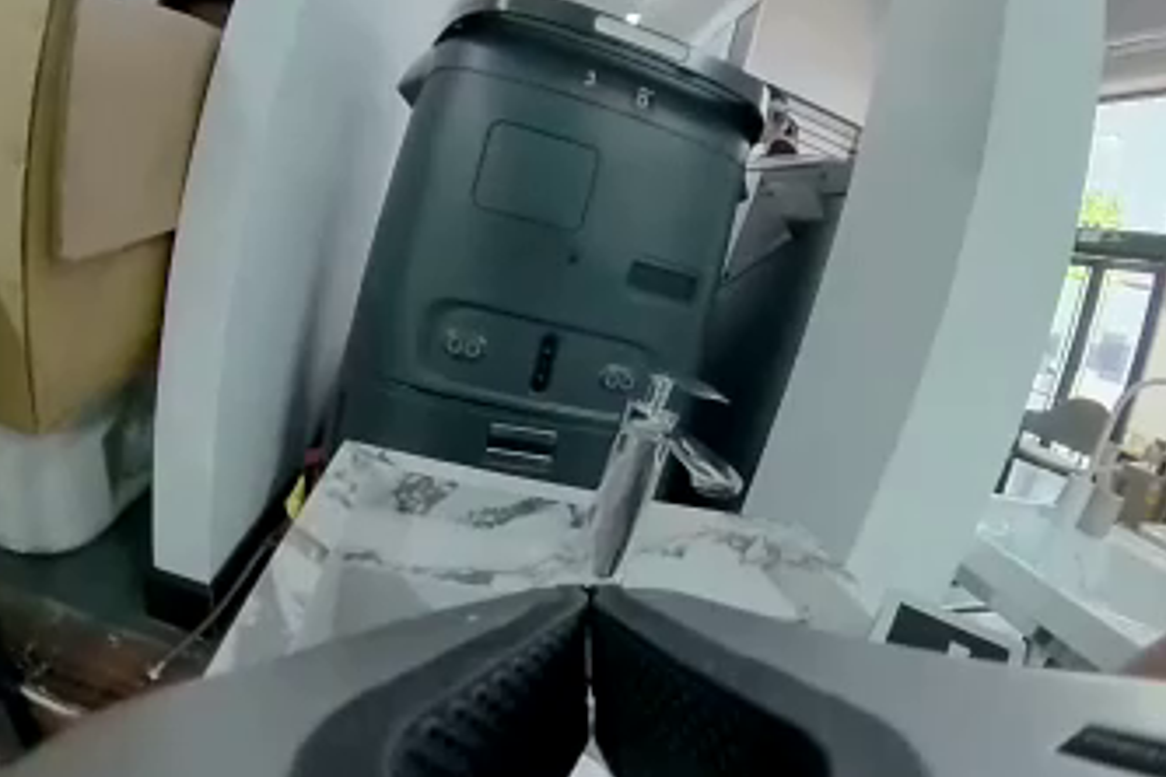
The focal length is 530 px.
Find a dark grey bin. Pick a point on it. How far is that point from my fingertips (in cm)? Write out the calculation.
Where the fingertips would meet: at (620, 573), depth: about 11.0 cm
Dark grey bin: at (568, 250), depth: about 72.9 cm
Forward = object depth - fingertip depth = 72.9 - 11.0 = 61.9 cm
Right of the fingertips: about -2.9 cm
Down from the fingertips: about -16.5 cm
Distance = sqrt(forward^2 + right^2 + down^2) = sqrt(61.9^2 + (-2.9)^2 + (-16.5)^2) = 64.1 cm
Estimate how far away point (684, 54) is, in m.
0.659
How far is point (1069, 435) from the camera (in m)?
2.100
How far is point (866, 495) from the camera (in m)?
0.541
